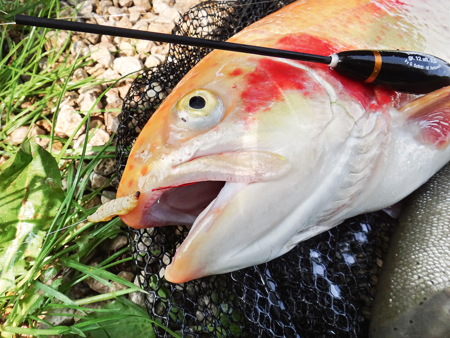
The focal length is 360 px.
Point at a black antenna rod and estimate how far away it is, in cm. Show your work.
Pixel: (167, 39)
Opposite edges: (14, 16), (329, 59)
Span in the image = sqrt((329 - 14)^2 + (59 - 16)^2) = 318 px
True span: about 13.3 cm
Depth = focal length * true span / span in the image = 360 * 13.3 / 318 = 15.1 cm
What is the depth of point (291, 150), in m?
0.165
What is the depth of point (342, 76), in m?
0.182
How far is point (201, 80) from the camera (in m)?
0.179
